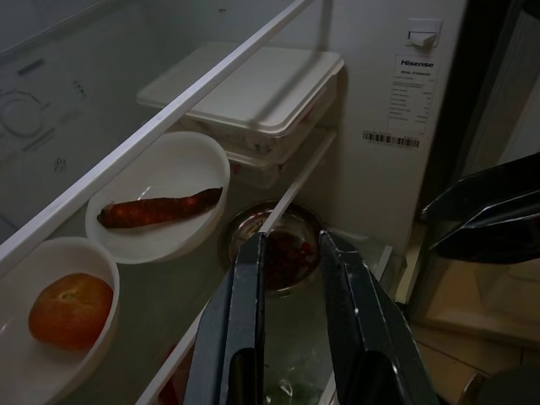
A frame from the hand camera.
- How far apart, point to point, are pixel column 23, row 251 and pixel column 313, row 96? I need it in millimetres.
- 289 millimetres
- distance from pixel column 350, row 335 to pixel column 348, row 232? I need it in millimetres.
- 565 millimetres
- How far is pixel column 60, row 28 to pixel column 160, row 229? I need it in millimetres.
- 262 millimetres
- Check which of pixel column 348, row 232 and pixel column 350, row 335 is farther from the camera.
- Pixel column 348, row 232
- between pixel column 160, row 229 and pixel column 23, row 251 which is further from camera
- Pixel column 160, row 229
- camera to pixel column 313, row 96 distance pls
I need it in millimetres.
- 364 millimetres
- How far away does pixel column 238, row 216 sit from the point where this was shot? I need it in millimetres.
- 561 millimetres
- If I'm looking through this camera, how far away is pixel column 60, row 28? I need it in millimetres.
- 389 millimetres
